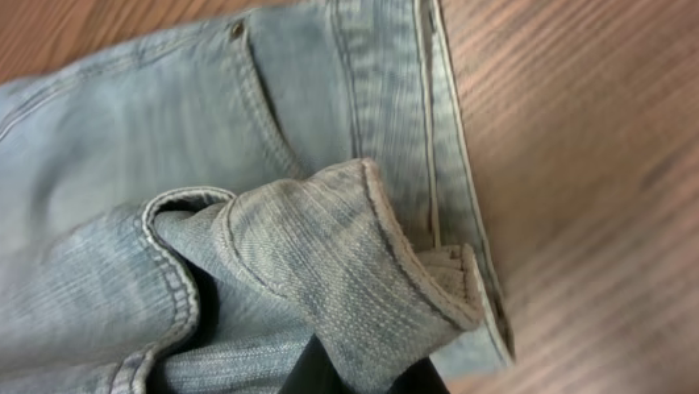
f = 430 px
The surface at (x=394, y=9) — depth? ~8.1 inches
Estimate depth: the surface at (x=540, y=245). ~8.3 inches
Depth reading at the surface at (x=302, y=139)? ~9.1 inches
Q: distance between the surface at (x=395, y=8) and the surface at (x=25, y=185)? ~11.2 inches
